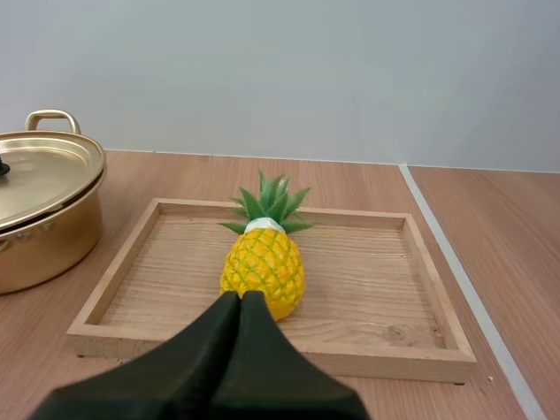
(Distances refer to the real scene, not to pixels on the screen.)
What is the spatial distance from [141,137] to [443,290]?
41.5 centimetres

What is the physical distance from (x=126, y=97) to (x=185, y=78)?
0.08m

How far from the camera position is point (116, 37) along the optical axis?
1.293 feet

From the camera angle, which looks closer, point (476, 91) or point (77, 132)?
point (77, 132)

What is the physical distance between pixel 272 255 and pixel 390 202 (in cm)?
22.5

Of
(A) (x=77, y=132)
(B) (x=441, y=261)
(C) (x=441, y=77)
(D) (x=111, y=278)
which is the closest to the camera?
(D) (x=111, y=278)

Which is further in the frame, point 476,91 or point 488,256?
point 476,91

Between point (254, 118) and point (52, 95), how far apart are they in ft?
0.86

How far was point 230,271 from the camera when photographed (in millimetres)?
227

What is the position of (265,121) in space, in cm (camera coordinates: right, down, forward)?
(-1.8, -11.6, 45.1)

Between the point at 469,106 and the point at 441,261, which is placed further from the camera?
the point at 469,106

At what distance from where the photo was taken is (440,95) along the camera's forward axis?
16.42 inches

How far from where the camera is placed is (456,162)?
475 millimetres

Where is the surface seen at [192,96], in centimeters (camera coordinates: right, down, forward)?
(-11.1, -14.3, 43.5)

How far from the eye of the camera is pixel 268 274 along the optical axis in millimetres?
216

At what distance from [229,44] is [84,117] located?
22.5cm

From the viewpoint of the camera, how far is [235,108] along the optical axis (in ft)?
1.45

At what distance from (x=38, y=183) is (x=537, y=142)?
0.57 m

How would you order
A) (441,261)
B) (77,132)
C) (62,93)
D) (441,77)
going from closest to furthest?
(441,261) → (77,132) → (441,77) → (62,93)

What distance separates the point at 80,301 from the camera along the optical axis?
269mm

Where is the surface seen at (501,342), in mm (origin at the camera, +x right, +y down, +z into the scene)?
(164, 98, 249)

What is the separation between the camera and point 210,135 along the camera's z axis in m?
0.47

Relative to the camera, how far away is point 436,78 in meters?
0.40
